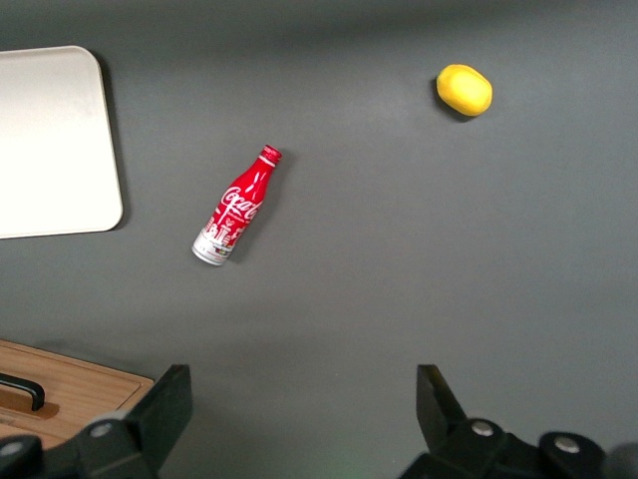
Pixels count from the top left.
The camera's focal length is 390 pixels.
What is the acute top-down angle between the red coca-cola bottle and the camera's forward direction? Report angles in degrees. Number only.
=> 29
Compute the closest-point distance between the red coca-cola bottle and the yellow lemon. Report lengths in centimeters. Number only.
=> 23.8
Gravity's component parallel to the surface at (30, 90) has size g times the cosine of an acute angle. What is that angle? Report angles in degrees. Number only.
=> 90
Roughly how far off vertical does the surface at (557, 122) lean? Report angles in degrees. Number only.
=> 90
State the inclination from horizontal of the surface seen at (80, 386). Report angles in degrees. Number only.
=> 90
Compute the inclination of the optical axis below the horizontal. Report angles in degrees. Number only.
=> 80
